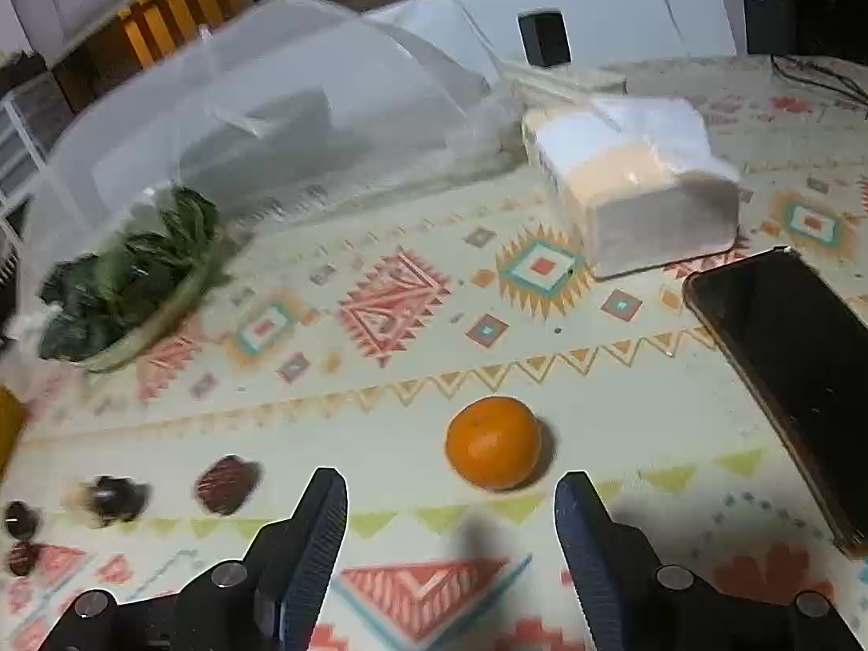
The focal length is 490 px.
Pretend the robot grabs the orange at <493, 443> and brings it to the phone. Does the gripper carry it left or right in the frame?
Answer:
right
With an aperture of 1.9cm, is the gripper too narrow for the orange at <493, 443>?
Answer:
yes
